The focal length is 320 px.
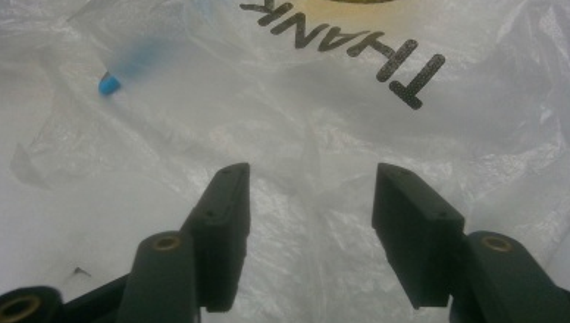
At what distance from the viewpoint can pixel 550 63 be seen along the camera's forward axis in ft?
0.66

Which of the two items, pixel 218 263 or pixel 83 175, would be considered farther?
pixel 83 175

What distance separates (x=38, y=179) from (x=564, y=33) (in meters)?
0.34

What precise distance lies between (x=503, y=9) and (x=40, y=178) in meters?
0.32

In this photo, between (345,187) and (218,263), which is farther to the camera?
(345,187)

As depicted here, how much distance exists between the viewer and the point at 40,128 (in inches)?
7.65

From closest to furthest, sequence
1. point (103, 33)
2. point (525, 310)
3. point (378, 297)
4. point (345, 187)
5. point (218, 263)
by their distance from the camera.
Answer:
1. point (525, 310)
2. point (218, 263)
3. point (378, 297)
4. point (345, 187)
5. point (103, 33)

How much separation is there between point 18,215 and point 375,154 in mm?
194

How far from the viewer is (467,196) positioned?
162 mm

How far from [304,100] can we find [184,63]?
8.5 centimetres

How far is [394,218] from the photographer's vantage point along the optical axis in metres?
0.09

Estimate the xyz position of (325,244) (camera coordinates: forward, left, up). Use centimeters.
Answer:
(15.5, -2.0, -4.0)

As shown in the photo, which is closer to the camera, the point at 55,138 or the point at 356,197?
the point at 356,197

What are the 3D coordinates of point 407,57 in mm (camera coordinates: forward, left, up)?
(201, -77, 65)

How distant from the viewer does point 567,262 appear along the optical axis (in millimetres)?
150

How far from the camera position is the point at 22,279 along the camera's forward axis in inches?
6.07

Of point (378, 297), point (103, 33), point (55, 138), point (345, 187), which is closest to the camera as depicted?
point (378, 297)

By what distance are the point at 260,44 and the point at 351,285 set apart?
0.16 metres

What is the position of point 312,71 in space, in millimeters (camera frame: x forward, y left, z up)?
(197, -17, 55)

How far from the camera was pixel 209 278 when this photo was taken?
0.07 metres

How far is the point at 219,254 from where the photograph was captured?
0.237ft

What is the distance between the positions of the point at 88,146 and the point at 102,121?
0.70 inches

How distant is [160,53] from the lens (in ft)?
0.71
